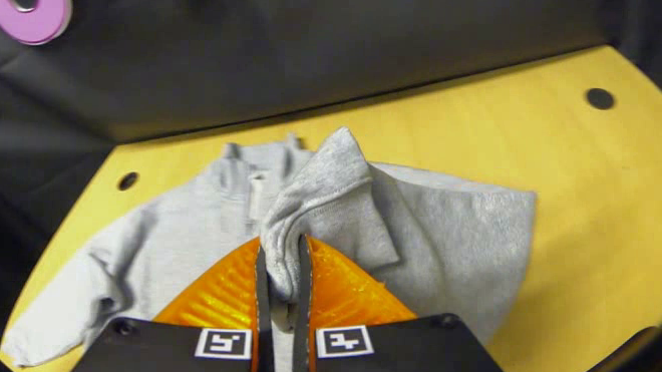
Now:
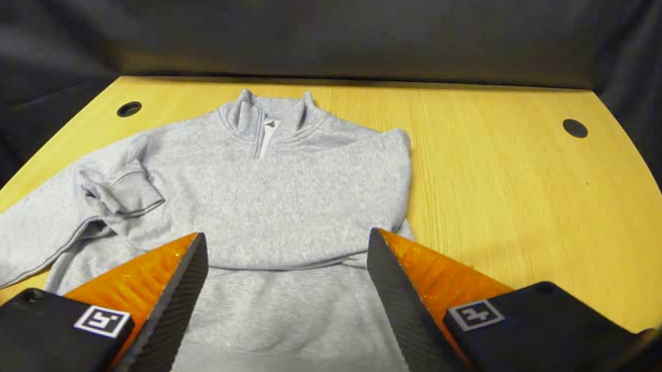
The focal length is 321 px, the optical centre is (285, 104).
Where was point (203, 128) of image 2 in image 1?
[192, 194]
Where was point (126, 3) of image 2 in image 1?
[92, 78]
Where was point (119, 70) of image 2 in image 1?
[114, 141]
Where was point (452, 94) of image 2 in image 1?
[453, 93]
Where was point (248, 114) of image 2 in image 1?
[233, 171]
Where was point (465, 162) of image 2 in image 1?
[480, 177]
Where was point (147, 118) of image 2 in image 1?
[145, 188]
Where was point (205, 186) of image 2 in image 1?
[204, 253]
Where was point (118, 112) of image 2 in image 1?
[119, 186]
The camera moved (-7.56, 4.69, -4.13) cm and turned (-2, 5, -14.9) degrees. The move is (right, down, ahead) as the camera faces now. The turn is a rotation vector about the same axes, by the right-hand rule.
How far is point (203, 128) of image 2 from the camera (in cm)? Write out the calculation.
Same point in image 1: (192, 194)
Lens distortion: too large to triangulate
Estimated depth ≈ 47.5 cm
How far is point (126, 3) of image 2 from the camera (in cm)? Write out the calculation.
Same point in image 1: (92, 78)
Lens distortion: too large to triangulate
Estimated depth ≈ 53.5 cm
